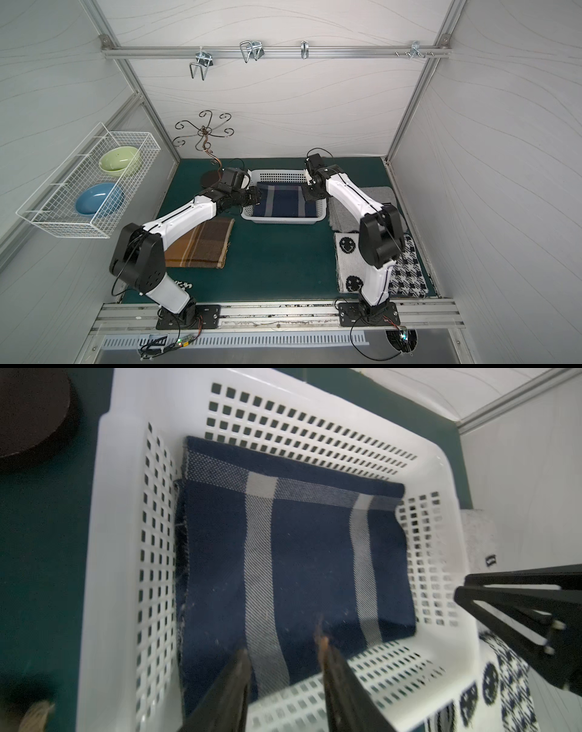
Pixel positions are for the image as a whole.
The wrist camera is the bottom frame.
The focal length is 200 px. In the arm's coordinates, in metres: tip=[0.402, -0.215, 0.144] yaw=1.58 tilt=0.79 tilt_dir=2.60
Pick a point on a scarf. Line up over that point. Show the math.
Scarf: at (299, 556)
Spot straight below the gripper: (238, 626)
Gap right in the image ≈ 0.063 m
Gap up in the image ≈ 0.060 m
Image right, in the arm's axes = (cos(yaw), sin(yaw)) = (cos(1.58), sin(1.58)) = (-0.009, 1.000)
Image up, in the arm's axes = (-sin(yaw), cos(yaw)) = (-1.000, -0.009)
Move = gap right * image right + gap up * image up = 0.063 * (-0.009, 1.000) + 0.060 * (-1.000, -0.009) = (-0.061, 0.062) m
Goal = tip + move = (0.402, -0.215) + (-0.061, 0.062) = (0.341, -0.153) m
Distance to move = sqrt((-0.061)^2 + 0.062^2) = 0.087 m
Lined up before moving (within 0.02 m)? 0.087 >= 0.02, so no
